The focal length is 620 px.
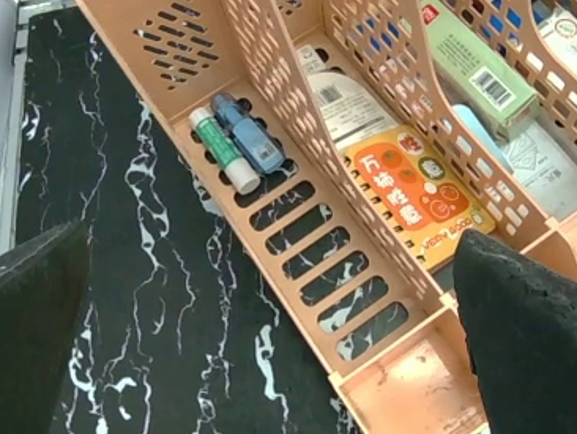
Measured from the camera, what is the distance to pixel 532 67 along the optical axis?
0.437 meters

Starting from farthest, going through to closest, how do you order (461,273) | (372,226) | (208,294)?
(208,294) → (372,226) → (461,273)

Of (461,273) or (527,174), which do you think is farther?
(527,174)

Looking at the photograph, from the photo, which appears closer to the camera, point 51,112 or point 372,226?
point 372,226

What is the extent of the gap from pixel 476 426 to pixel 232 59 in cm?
31.8

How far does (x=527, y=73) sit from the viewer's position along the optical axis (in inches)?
17.83

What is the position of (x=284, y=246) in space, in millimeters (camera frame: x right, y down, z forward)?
(-3, 22, 484)

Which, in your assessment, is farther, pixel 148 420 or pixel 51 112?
pixel 51 112

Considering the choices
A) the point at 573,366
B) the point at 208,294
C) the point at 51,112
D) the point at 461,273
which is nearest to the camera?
the point at 573,366

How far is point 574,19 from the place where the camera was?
0.465 m

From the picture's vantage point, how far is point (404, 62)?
426mm

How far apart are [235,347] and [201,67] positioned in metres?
0.217

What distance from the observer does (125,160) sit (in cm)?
52.9

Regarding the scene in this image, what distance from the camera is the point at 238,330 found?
0.470 metres

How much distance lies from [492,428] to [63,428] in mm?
415

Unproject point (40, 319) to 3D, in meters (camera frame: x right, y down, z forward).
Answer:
(-0.049, 0.020, 0.122)

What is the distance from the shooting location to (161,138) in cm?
53.1

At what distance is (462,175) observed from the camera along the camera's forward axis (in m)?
0.457

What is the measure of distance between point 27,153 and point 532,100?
42.0 cm

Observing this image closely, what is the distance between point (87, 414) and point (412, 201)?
0.285 meters

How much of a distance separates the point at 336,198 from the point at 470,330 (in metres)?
0.347

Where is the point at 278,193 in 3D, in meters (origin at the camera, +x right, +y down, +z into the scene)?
(-0.008, -0.020, 0.495)

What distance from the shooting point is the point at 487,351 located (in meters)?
0.127
